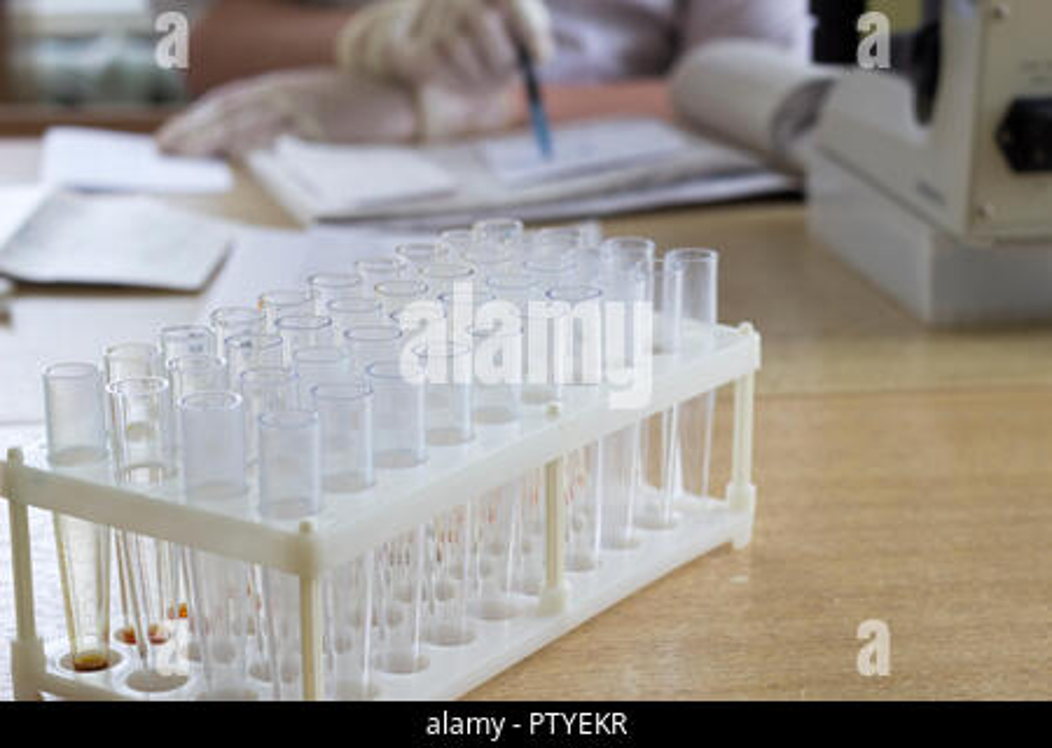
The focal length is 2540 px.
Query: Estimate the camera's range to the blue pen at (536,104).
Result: ~1.55 meters
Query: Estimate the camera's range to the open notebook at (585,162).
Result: ~1.50 meters
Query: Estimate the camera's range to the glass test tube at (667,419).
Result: ~0.98 meters
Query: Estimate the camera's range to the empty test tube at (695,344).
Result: ~0.97 meters
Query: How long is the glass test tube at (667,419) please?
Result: ~0.10 meters
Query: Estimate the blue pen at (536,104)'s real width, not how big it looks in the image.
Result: ~0.01 meters
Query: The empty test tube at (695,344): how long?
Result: ~0.10 meters
